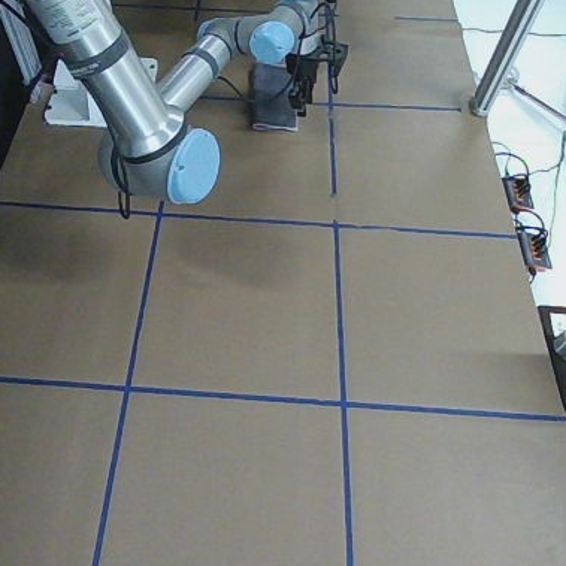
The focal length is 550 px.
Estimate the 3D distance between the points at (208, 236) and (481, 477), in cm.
68.8
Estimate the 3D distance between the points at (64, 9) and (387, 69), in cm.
112.4
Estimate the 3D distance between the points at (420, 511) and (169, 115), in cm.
75.3
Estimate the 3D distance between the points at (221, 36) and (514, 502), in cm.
99.4
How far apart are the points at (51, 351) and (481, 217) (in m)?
0.971
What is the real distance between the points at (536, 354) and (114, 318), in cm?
82.8
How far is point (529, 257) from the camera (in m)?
1.273
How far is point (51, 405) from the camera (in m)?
1.004
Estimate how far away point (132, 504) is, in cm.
91.4
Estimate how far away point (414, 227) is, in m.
1.239
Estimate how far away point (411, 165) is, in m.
1.348
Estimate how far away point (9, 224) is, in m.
1.234
